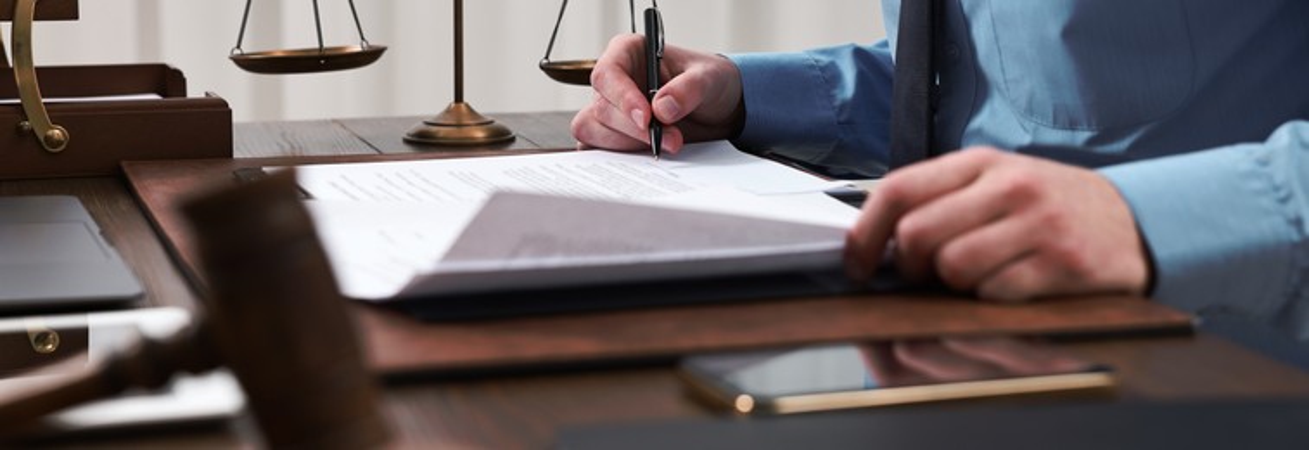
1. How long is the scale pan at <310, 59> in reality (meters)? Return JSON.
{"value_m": 0.10}
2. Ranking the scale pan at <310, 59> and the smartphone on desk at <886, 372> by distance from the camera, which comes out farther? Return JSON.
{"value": "scale pan"}
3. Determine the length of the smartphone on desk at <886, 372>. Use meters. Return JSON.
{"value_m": 0.15}
